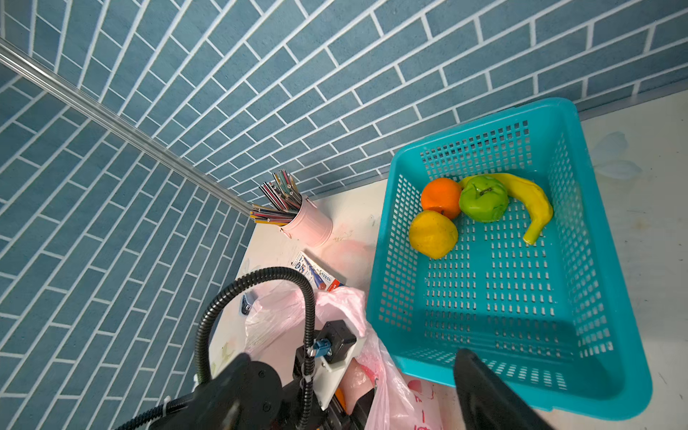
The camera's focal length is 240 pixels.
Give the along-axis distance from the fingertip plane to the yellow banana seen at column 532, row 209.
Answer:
Approx. 26.8 centimetres
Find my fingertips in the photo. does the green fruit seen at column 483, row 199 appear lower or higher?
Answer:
Higher
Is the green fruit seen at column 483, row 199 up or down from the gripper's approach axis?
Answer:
Down
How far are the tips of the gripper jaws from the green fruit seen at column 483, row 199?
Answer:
Approx. 35.6 centimetres
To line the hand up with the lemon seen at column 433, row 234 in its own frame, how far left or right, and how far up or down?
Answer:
Right 13.5 centimetres, down 9.6 centimetres
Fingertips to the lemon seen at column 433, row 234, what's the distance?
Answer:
Approx. 31.9 centimetres
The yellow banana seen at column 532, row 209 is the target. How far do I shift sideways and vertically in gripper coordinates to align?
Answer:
Right 27.6 centimetres, down 5.4 centimetres
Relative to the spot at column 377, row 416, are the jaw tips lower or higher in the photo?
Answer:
Higher
